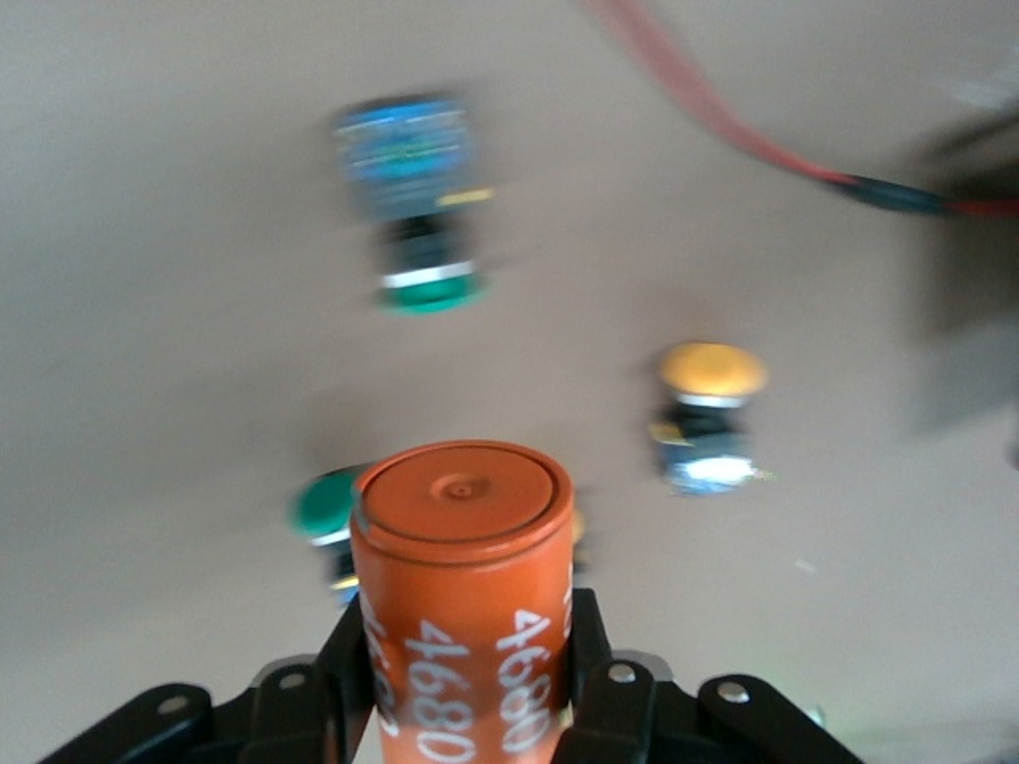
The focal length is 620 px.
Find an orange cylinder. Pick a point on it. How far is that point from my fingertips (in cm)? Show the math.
Where the fingertips would meet: at (475, 622), depth ≈ 16.4 cm
Orange cylinder: at (462, 529), depth ≈ 11.1 cm
Forward = object depth − fingertip depth = 11.1 − 16.4 = -5.3 cm
Right of the fingertips ≈ 0.1 cm
Down from the fingertips ≈ -3.7 cm
Total distance = √(forward² + right² + down²) = √((-5.3)² + 0.1² + (-3.7)²) = 6.5 cm
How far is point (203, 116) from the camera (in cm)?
22.2
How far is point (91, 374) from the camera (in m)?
0.267
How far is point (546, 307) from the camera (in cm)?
28.6
